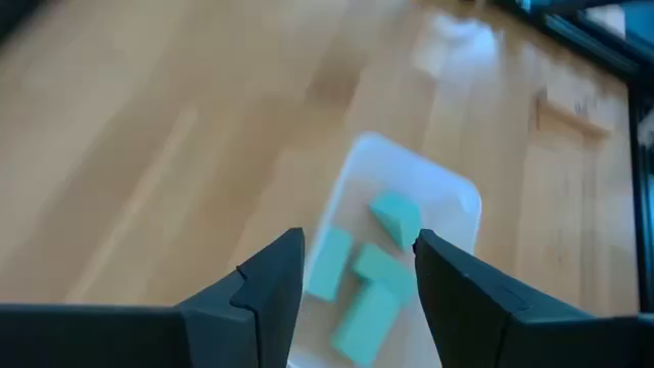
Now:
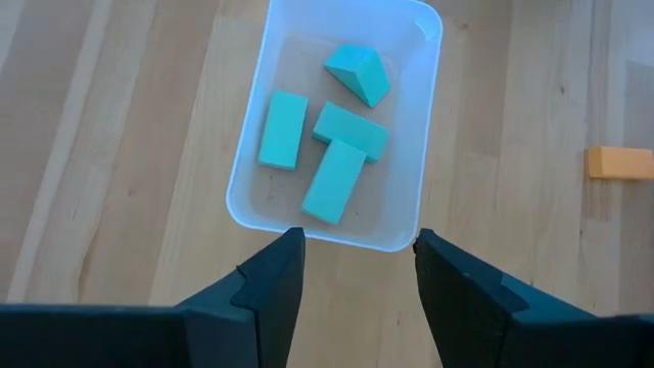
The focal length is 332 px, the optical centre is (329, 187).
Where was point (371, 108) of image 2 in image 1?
[403, 253]
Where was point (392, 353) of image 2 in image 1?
out of view
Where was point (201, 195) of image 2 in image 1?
hidden
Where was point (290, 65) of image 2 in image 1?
[340, 201]
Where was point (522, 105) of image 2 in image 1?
[529, 269]
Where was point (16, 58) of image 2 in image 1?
[103, 152]
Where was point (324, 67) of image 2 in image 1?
[368, 208]
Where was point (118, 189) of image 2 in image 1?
[159, 294]
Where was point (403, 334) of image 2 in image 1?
out of view
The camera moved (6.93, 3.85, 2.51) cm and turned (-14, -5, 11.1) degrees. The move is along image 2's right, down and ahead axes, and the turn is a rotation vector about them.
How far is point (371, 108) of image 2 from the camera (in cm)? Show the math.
Match in image 1: (403, 253)
Lens distortion: small
With the camera's turn undone = (403, 253) rotated by (14, 5, -11.1) degrees = (437, 154)
Disparity in x = 437 - 371 = 66 px
Pixels from centre = 437 - 329 = 108 px
Depth = (focal length * move right - pixels from centre * move ahead) / disparity = (332 * 6.93 - 108 * 2.51) / 66 = (2300.76 - 271.08) / 66 = 2029.68 / 66 = 30.8 cm
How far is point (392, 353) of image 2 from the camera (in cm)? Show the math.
Match in image 1: out of view, so can't triangulate
Depth by eye ~ 27.9 cm
